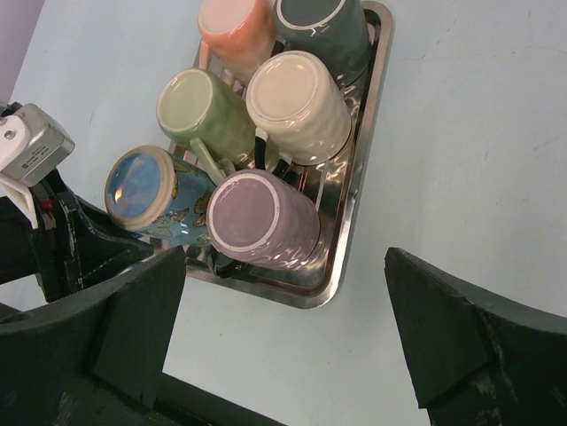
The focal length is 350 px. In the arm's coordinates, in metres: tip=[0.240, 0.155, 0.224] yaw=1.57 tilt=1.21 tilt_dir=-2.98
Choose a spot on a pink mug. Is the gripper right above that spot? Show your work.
Pink mug: pixel (236, 28)
Where the gripper would land: (372, 288)
Offset right in the image: about -0.097 m
Offset up in the image: about 0.252 m
Image right, in the arm's axes = (cos(yaw), sin(yaw)) = (cos(1.57), sin(1.57)) = (0.001, 1.000)
Image up, in the arm's axes = (-sin(yaw), cos(yaw)) = (-1.000, 0.001)
Move = offset right * image right + offset up * image up = -0.097 * (0.001, 1.000) + 0.252 * (-1.000, 0.001) = (-0.252, -0.097) m
Target = tip + move = (0.240, 0.155) + (-0.252, -0.097) = (-0.012, 0.058) m
Length of the move = sqrt((-0.252)^2 + (-0.097)^2) = 0.270 m
Lined up (within 0.02 m)? 0.270 >= 0.02, so no
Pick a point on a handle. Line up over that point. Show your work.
Handle: pixel (205, 159)
Where the gripper would land: (372, 288)
Offset right in the image: about -0.145 m
Offset up in the image: about 0.130 m
Image right, in the arm's axes = (cos(yaw), sin(yaw)) = (cos(1.57), sin(1.57)) = (0.001, 1.000)
Image up, in the arm's axes = (-sin(yaw), cos(yaw)) = (-1.000, 0.001)
Move = offset right * image right + offset up * image up = -0.145 * (0.001, 1.000) + 0.130 * (-1.000, 0.001) = (-0.130, -0.145) m
Target = tip + move = (0.240, 0.155) + (-0.130, -0.145) = (0.110, 0.010) m
Length of the move = sqrt((-0.130)^2 + (-0.145)^2) = 0.195 m
Lined up before the move (within 0.02 m)? 0.195 >= 0.02, so no
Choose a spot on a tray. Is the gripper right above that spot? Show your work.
Tray: pixel (331, 184)
Where the gripper would land: (372, 288)
Offset right in the image: about -0.033 m
Offset up in the image: about 0.109 m
Image right, in the arm's axes = (cos(yaw), sin(yaw)) = (cos(1.57), sin(1.57)) = (0.001, 1.000)
Image up, in the arm's axes = (-sin(yaw), cos(yaw)) = (-1.000, 0.001)
Move = offset right * image right + offset up * image up = -0.033 * (0.001, 1.000) + 0.109 * (-1.000, 0.001) = (-0.109, -0.033) m
Target = tip + move = (0.240, 0.155) + (-0.109, -0.033) = (0.131, 0.122) m
Length of the move = sqrt((-0.109)^2 + (-0.033)^2) = 0.114 m
Lined up (within 0.02 m)? 0.114 >= 0.02, so no
